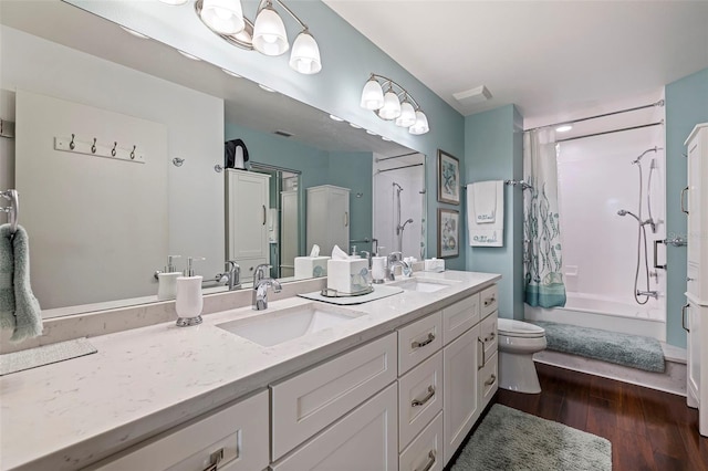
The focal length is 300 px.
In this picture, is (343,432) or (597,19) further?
(597,19)

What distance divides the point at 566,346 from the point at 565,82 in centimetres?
216

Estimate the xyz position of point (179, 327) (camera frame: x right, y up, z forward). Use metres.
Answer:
(-0.53, -0.28, 0.92)

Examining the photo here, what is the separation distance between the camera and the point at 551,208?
2967 mm

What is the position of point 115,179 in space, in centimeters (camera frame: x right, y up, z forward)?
(-72, 17, 91)

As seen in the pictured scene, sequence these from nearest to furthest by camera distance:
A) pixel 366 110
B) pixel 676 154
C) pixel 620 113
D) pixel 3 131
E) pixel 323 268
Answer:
pixel 3 131 < pixel 323 268 < pixel 366 110 < pixel 676 154 < pixel 620 113

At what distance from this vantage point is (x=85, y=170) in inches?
33.9

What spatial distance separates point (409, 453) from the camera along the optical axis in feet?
3.67

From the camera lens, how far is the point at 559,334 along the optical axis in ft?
8.73

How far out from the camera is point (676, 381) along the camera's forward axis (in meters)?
2.18

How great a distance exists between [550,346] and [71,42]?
3.46 m

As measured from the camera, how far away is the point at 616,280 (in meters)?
3.59

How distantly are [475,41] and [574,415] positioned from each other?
2.44 meters

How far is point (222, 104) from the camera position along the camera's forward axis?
1.18 meters

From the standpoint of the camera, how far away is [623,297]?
11.5ft

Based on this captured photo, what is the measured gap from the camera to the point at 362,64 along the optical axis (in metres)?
1.82

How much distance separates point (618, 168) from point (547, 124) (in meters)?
1.12

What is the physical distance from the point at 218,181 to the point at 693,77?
3.34 metres

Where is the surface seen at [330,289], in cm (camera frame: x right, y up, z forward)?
(-11, -25, 144)

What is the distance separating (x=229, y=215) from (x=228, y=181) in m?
0.13

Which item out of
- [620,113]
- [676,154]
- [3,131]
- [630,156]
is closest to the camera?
[3,131]

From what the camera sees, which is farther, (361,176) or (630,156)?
(630,156)

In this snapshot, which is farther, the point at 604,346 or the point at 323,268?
the point at 604,346
